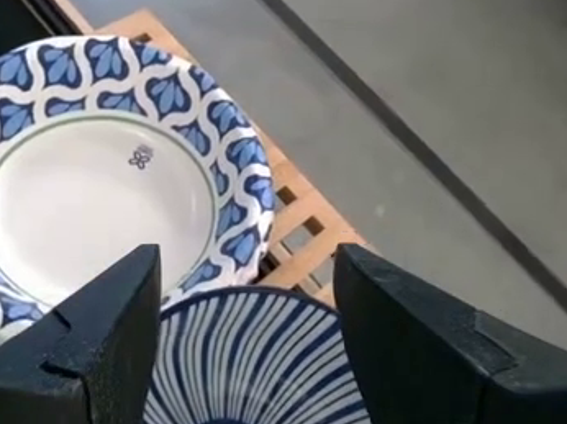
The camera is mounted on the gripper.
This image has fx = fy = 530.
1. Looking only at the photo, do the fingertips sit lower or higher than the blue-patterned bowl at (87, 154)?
Lower.
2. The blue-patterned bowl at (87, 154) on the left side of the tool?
Yes.
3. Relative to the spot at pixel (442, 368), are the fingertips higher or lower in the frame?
Higher.
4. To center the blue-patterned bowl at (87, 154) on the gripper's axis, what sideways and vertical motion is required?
Left 89mm; down 46mm.
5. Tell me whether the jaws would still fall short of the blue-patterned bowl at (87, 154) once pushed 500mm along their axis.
No.
